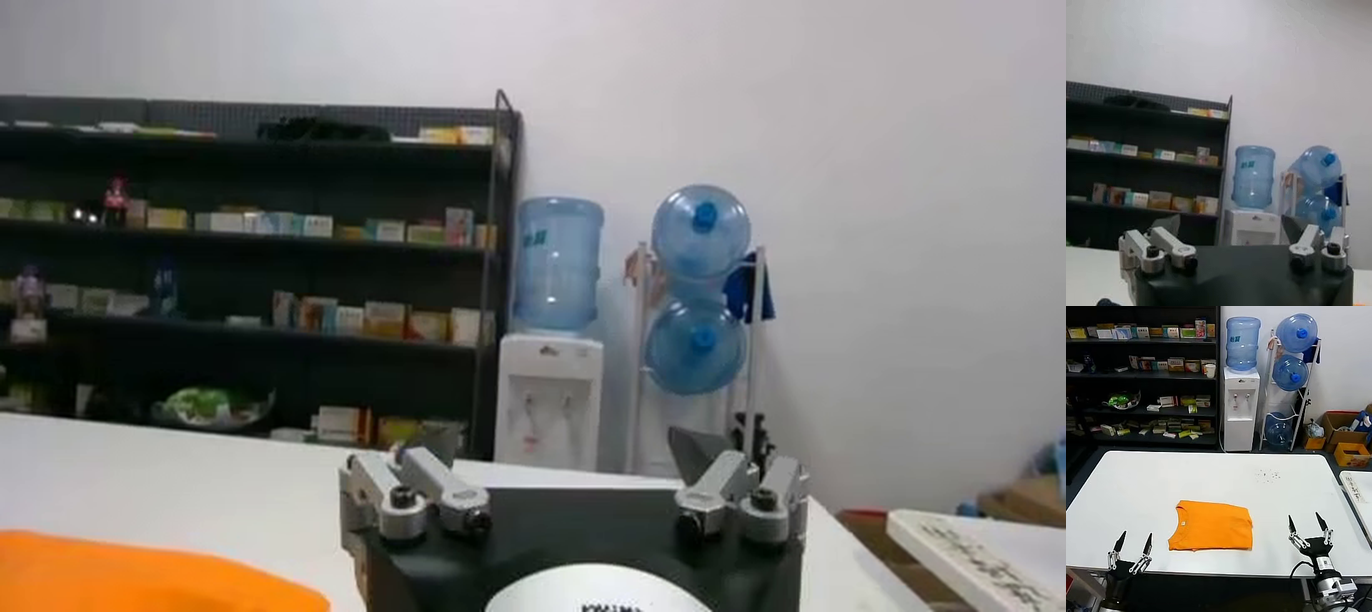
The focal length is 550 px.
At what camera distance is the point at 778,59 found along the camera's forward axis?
6.061 ft

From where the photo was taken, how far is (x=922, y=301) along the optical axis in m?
1.813

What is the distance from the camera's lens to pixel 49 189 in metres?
2.106

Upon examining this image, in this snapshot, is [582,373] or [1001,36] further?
[1001,36]

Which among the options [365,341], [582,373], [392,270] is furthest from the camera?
[392,270]

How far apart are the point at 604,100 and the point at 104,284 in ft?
6.721

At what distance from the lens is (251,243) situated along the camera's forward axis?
1984 mm

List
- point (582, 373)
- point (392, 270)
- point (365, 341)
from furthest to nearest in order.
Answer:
point (392, 270) → point (365, 341) → point (582, 373)

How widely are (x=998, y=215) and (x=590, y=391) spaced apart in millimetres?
1483

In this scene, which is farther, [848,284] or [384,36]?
[384,36]

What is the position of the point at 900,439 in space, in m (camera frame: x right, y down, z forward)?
(1.220, 0.425, 1.831)

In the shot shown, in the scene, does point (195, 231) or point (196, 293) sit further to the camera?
point (196, 293)

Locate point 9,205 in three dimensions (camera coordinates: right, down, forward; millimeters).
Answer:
(-1965, -403, 2015)

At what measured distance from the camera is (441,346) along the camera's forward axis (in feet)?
5.548

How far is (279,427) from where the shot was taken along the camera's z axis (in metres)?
2.007

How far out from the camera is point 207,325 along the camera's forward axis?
1797mm

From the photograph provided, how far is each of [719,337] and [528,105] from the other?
3.591 ft

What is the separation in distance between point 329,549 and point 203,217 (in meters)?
1.900

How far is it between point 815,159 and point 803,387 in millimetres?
782

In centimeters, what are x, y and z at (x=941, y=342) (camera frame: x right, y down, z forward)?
(134.5, 9.8, 180.8)

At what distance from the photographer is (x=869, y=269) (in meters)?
1.832

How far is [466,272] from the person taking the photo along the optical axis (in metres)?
1.975

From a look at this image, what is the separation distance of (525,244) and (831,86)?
118.1cm
